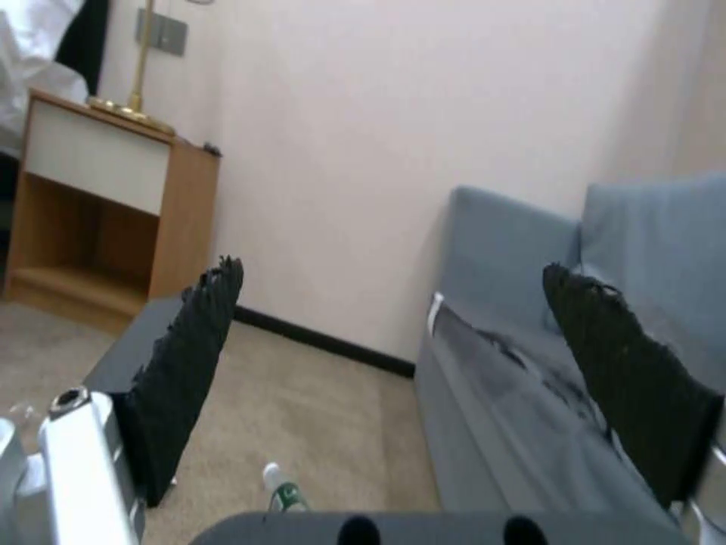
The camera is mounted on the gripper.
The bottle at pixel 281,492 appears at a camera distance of 0.59 meters.
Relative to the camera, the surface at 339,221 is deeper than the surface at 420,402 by 0.19 meters.
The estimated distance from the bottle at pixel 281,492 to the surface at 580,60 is 1.46 meters.
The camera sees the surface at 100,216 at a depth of 1.27 meters.
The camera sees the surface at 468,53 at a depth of 1.34 meters.
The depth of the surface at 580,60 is 1.33 meters.
